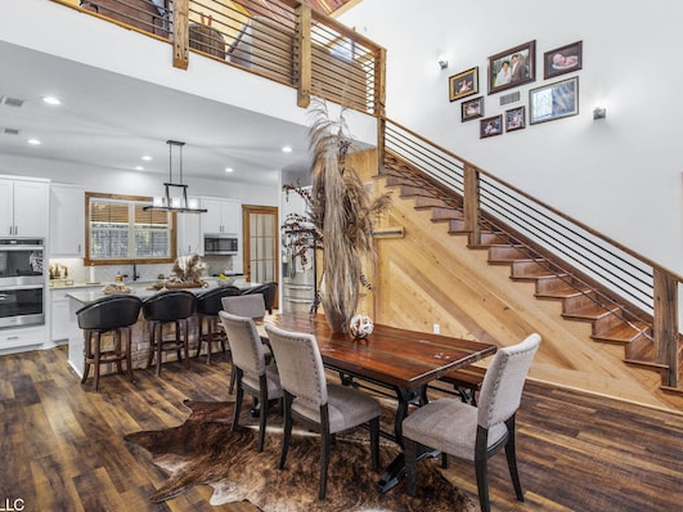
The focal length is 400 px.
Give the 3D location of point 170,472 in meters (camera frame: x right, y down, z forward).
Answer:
(-1.08, 1.36, 2.44)

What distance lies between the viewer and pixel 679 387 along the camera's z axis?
347 centimetres

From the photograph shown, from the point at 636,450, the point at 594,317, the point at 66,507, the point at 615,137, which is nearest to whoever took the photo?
the point at 66,507

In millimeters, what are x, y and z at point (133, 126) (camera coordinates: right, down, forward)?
(-2454, -1521, 4535)

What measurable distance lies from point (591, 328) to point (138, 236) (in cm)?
677

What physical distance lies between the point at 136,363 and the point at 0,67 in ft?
10.4

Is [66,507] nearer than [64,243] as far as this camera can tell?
Yes

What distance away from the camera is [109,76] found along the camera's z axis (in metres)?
3.28

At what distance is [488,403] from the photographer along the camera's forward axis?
6.24ft

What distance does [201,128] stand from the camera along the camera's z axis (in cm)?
464

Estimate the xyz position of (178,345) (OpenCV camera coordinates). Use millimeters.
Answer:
(-1917, 1044, 4547)

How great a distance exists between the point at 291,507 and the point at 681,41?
5.56m

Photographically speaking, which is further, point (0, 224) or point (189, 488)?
point (0, 224)

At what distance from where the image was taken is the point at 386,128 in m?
6.40

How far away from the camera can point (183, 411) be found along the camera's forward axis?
3.37 m

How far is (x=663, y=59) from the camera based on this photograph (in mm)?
4325

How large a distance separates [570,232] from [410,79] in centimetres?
365

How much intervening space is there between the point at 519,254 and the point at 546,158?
4.22 ft

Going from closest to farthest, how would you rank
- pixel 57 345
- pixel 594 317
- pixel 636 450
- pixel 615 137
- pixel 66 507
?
pixel 66 507
pixel 636 450
pixel 594 317
pixel 615 137
pixel 57 345

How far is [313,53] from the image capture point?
5.50 meters

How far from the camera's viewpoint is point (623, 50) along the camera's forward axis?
15.0ft

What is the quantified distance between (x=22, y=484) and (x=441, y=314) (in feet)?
13.7

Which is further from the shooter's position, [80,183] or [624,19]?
[80,183]
